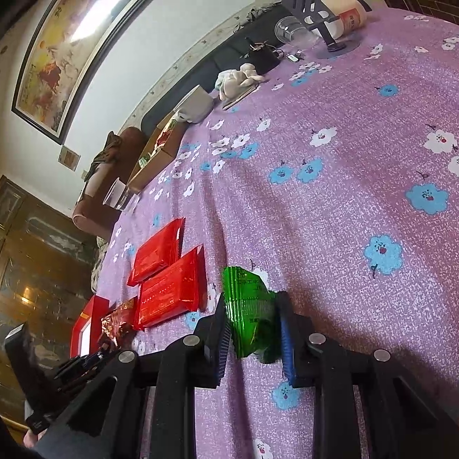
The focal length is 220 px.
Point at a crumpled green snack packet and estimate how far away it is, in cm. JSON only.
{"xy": [247, 307], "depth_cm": 9.6}
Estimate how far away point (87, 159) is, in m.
1.748
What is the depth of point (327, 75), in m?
0.202
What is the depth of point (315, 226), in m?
0.134
